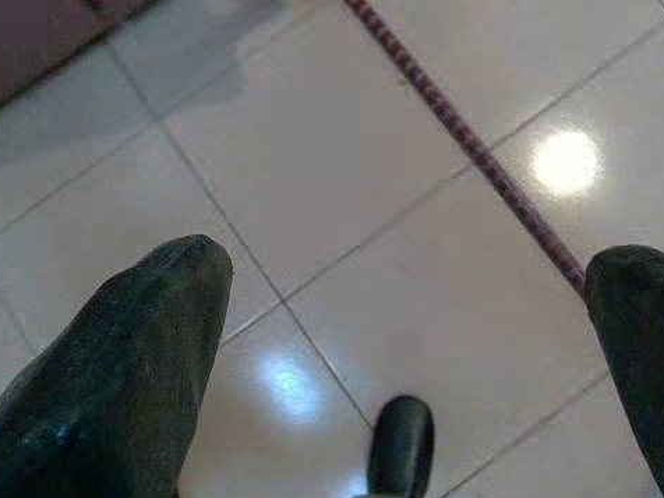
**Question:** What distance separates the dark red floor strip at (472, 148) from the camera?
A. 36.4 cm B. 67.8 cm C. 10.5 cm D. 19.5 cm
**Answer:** B. 67.8 cm

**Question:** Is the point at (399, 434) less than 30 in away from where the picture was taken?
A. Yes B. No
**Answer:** A. Yes

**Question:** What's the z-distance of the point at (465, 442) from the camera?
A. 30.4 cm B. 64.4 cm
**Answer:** B. 64.4 cm

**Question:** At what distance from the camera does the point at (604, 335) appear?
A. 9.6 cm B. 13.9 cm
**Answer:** A. 9.6 cm

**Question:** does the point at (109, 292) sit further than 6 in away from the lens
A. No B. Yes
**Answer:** A. No

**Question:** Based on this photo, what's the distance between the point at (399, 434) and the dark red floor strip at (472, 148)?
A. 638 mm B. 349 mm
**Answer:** B. 349 mm

